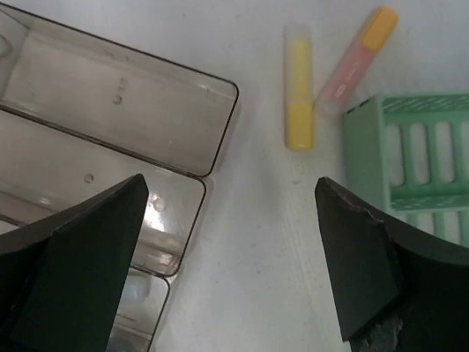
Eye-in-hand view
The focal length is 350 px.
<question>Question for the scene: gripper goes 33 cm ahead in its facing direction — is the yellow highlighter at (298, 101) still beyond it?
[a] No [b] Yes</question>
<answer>[a] No</answer>
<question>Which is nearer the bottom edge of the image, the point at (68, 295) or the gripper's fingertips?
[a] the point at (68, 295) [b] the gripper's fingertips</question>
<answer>[a] the point at (68, 295)</answer>
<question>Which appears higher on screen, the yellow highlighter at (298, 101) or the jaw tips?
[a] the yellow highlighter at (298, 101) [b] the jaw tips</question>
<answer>[a] the yellow highlighter at (298, 101)</answer>
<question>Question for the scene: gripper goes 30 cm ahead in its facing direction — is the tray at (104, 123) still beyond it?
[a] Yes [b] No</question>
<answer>[b] No</answer>
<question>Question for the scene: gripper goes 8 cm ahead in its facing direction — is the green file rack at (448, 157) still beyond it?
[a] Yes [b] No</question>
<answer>[a] Yes</answer>
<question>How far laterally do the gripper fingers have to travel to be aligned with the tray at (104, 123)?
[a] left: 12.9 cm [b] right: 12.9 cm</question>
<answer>[a] left: 12.9 cm</answer>
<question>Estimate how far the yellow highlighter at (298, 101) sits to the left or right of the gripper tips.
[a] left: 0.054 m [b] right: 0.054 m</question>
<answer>[b] right: 0.054 m</answer>
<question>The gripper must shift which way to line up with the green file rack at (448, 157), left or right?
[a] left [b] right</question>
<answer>[b] right</answer>
